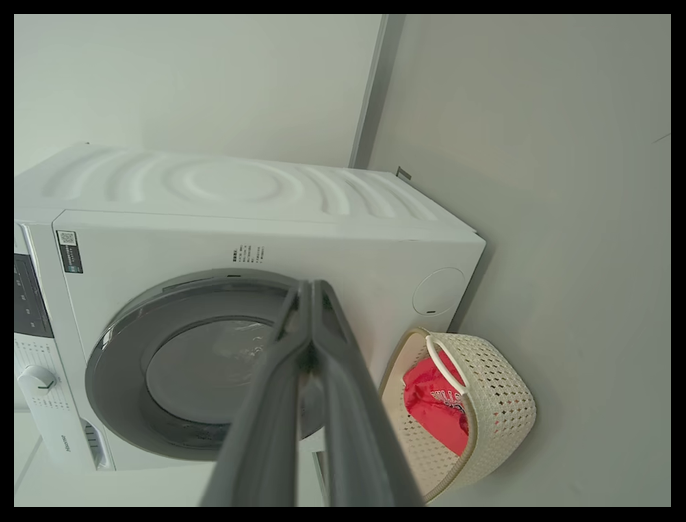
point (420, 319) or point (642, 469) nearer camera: Point (642, 469)
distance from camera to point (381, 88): 1063mm
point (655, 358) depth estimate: 385mm
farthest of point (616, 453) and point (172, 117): Point (172, 117)
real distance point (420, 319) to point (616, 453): 303mm
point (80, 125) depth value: 828mm
